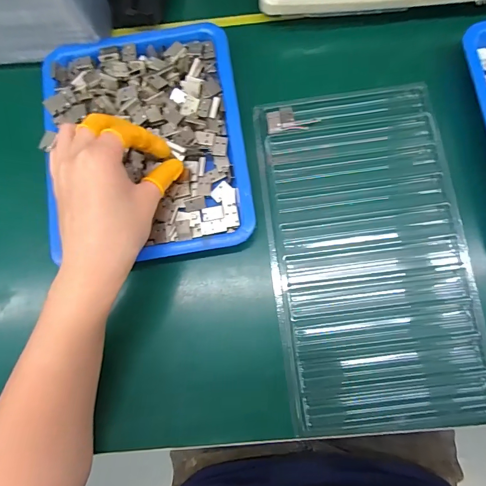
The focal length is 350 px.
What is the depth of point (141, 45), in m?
0.299
